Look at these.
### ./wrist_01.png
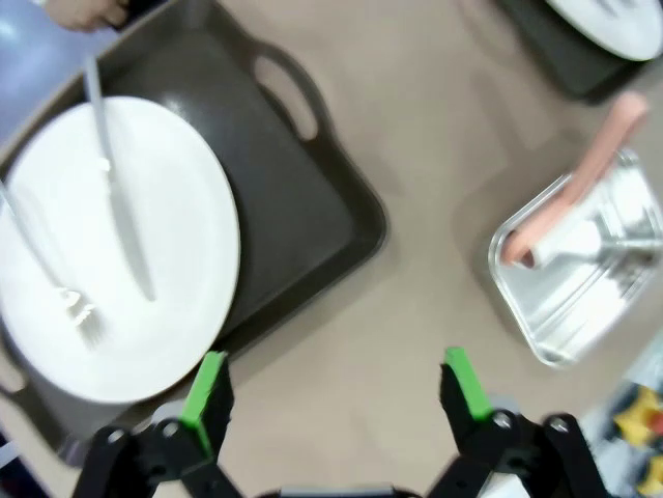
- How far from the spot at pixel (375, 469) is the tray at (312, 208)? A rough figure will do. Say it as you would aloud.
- Twenty-four centimetres.
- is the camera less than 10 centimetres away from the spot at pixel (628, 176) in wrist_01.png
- No.
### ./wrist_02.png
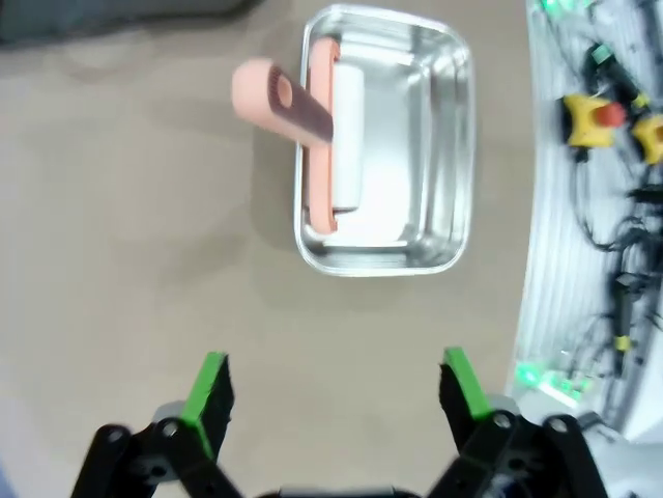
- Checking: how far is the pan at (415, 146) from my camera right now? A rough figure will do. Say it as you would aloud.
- Thirty centimetres.
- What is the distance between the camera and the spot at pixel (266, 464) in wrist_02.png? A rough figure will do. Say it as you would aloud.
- Thirty-three centimetres.
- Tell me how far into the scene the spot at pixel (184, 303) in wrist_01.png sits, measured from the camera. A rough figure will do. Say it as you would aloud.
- Twenty-eight centimetres.
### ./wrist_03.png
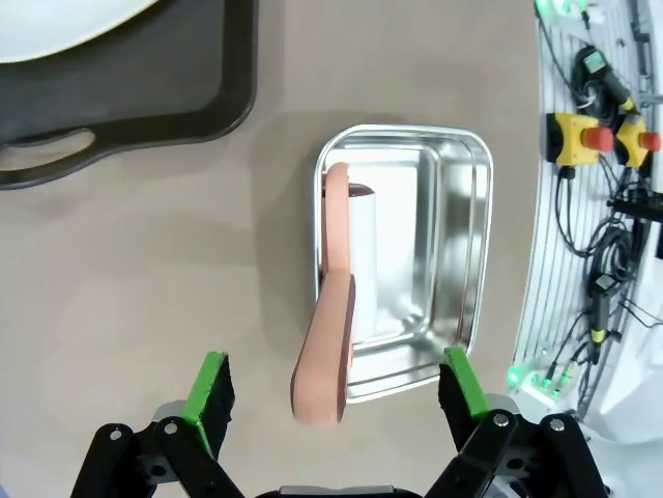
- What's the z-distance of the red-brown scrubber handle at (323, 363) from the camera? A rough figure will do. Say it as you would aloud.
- Twelve centimetres.
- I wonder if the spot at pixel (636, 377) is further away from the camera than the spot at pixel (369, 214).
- Yes.
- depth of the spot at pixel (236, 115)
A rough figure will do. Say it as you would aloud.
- Twenty centimetres.
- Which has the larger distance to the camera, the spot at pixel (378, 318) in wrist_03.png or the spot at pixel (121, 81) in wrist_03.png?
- The spot at pixel (378, 318) in wrist_03.png.
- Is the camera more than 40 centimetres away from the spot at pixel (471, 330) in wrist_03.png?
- No.
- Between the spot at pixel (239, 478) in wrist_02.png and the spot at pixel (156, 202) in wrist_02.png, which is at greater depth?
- The spot at pixel (239, 478) in wrist_02.png.
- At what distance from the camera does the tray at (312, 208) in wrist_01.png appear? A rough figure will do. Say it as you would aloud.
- Twenty-nine centimetres.
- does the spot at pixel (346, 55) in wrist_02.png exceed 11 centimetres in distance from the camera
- Yes.
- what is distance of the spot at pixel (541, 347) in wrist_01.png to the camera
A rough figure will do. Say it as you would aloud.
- Twenty-nine centimetres.
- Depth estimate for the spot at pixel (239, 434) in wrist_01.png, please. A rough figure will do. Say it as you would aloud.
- Twenty-nine centimetres.
